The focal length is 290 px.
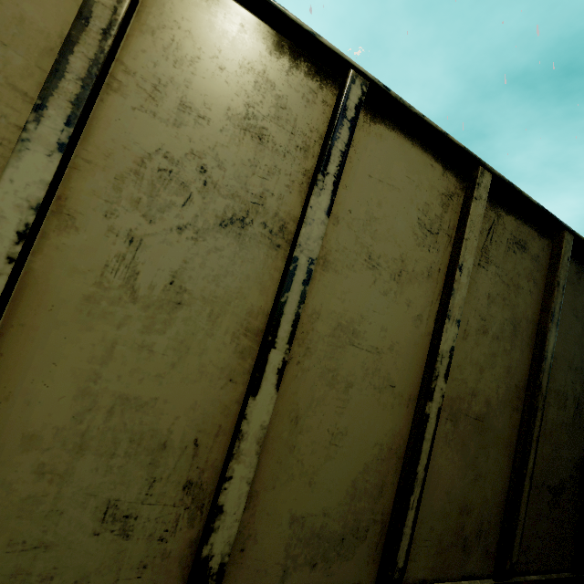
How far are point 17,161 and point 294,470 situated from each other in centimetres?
183

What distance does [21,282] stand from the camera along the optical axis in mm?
1125

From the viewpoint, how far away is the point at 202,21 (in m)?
1.40

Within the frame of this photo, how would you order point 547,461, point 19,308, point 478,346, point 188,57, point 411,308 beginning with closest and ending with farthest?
point 19,308 < point 188,57 < point 411,308 < point 478,346 < point 547,461

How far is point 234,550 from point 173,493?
45 centimetres

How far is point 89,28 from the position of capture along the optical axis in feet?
3.79

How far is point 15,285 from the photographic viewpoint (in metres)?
1.11

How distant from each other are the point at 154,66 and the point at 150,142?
35 centimetres

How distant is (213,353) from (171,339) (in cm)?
20

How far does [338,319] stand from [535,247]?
2004 millimetres

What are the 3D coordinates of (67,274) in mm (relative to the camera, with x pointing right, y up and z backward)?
(-908, 72, -1184)

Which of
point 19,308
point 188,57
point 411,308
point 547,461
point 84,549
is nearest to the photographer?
point 19,308

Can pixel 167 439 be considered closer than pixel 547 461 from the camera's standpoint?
Yes

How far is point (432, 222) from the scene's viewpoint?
1987 mm

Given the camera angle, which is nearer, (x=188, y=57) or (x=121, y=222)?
(x=121, y=222)

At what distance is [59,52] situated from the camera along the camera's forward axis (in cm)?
112

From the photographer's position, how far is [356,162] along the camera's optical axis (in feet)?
5.73

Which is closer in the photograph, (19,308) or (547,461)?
(19,308)

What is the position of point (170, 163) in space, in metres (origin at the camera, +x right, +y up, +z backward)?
(-0.56, 0.59, -1.34)

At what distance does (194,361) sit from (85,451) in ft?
1.77

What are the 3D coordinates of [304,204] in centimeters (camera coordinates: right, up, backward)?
(7, 48, -159)

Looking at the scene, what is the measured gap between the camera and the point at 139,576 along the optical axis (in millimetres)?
1272

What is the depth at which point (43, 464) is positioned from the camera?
45.1 inches
